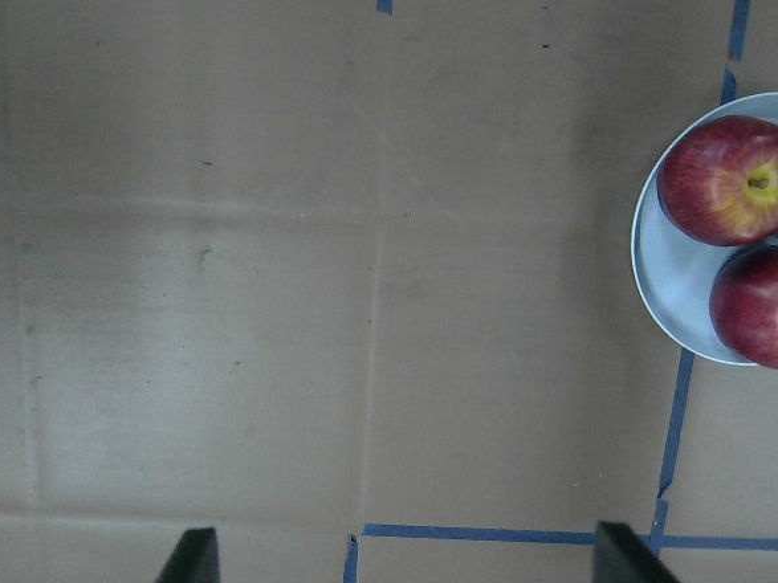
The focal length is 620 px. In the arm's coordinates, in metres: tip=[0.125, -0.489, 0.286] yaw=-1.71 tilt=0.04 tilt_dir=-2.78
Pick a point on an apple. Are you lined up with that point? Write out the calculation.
Apple: pixel (717, 179)
Spot straight below the gripper: (369, 346)
Error right in the picture ≈ 0.202 m
Error up in the picture ≈ 0.107 m
Picture right, in the arm's axes = (cos(yaw), sin(yaw)) = (cos(-1.71), sin(-1.71)) = (-0.139, -0.990)
Picture up, in the arm's axes = (-sin(yaw), cos(yaw)) = (0.990, -0.139)
Move = error right × picture right + error up × picture up = 0.202 × (-0.139, -0.990) + 0.107 × (0.990, -0.139) = (0.078, -0.215) m
Goal = tip + move = (0.125, -0.489) + (0.078, -0.215) = (0.203, -0.704) m
Length of the move = √(0.078² + (-0.215)²) = 0.229 m
Lined up (within 0.02 m)? 0.229 ≥ 0.02, so no
